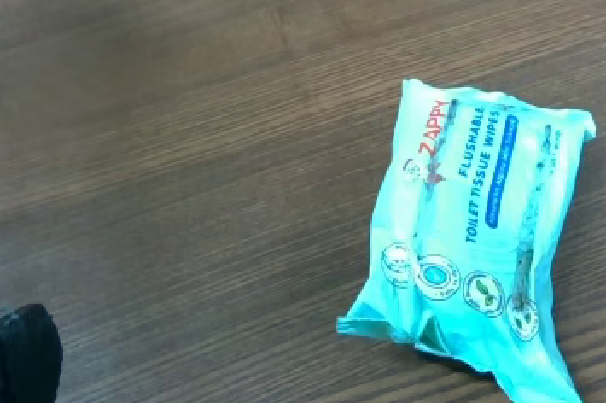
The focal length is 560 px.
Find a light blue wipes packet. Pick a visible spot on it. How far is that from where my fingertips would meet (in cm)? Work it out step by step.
Where the fingertips would meet: at (341, 334), depth ≈ 9.5 cm
Light blue wipes packet: at (475, 193), depth ≈ 19.0 cm
Forward = object depth − fingertip depth = 19.0 − 9.5 = 9.5 cm
Right of the fingertips ≈ 4.5 cm
Down from the fingertips ≈ -1.5 cm
Distance = √(forward² + right² + down²) = √(9.5² + 4.5² + (-1.5)²) = 10.6 cm
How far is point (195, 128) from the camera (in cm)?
27.4
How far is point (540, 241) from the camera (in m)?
0.178
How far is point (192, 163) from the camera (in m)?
0.260
